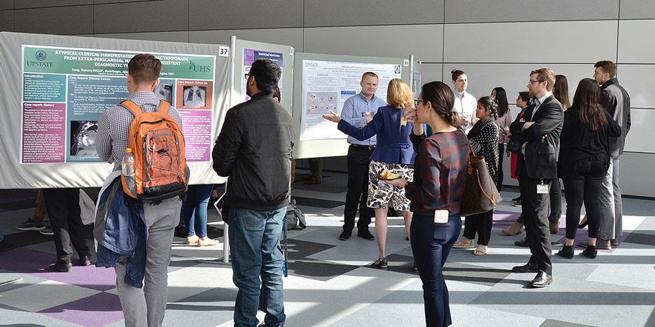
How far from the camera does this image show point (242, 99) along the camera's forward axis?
5.82m

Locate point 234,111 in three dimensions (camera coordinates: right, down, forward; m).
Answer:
(-0.50, -0.28, 3.56)

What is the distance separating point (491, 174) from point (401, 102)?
1.30 m

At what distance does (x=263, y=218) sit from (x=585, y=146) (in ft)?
11.1

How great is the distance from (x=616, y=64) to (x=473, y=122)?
3.90 metres

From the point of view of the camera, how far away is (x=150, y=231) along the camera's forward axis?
3.48 metres

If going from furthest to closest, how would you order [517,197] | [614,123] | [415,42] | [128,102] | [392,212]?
[415,42], [517,197], [392,212], [614,123], [128,102]

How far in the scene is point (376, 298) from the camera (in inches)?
189

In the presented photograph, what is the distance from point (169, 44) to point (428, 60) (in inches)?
269

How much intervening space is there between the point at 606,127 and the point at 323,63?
10.5ft

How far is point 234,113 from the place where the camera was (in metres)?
3.55

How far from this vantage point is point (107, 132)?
3.40 m

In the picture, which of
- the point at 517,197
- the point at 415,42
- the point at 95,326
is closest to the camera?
the point at 95,326

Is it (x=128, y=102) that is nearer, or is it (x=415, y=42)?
(x=128, y=102)

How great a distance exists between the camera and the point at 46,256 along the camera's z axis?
19.1ft

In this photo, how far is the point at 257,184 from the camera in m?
3.56

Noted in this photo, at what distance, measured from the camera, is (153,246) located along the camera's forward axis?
349 cm

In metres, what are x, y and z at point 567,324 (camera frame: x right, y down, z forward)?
(1.55, 1.04, 4.30)

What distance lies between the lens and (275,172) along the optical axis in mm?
3635

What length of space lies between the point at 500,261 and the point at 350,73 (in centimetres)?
310

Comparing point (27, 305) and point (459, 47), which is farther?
point (459, 47)

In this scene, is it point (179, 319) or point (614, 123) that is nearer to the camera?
point (179, 319)

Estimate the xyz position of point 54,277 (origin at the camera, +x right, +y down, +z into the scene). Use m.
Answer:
(-2.12, 0.89, 5.18)
